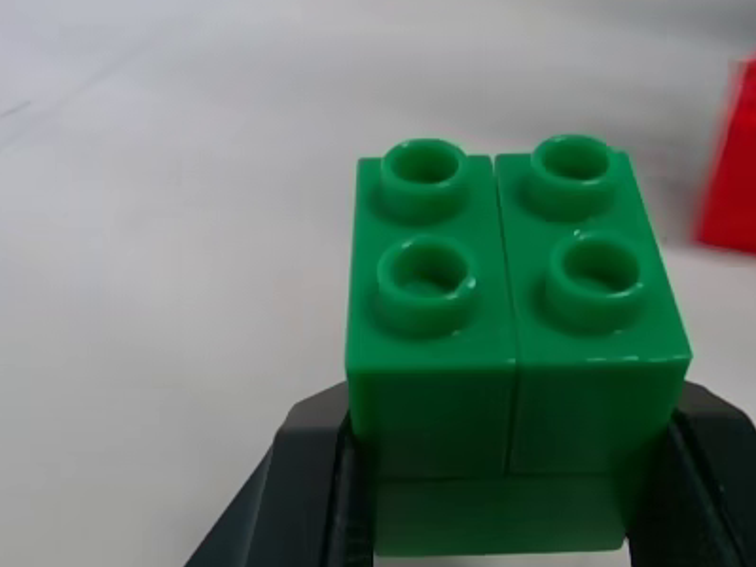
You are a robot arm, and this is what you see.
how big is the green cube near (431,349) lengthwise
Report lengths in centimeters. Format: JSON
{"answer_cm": 4}
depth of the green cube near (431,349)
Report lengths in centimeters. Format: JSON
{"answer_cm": 7}
